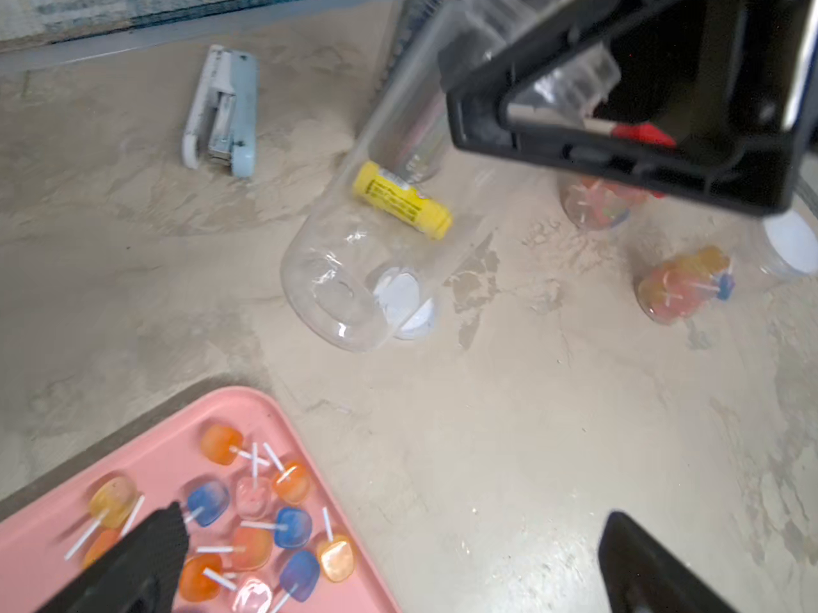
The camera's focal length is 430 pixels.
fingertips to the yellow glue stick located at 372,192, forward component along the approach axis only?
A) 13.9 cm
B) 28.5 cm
B
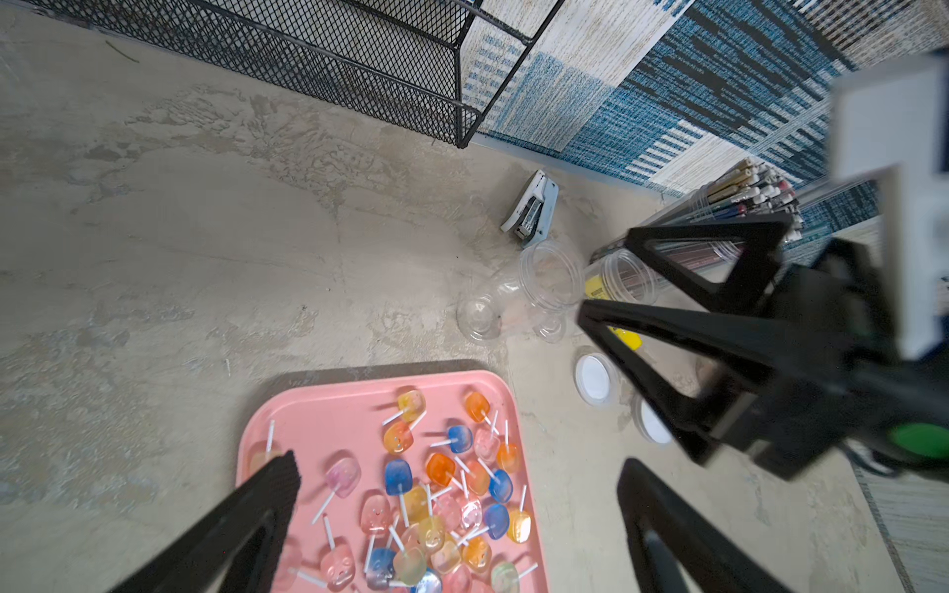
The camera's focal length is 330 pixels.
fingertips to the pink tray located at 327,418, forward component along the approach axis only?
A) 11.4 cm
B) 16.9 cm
A
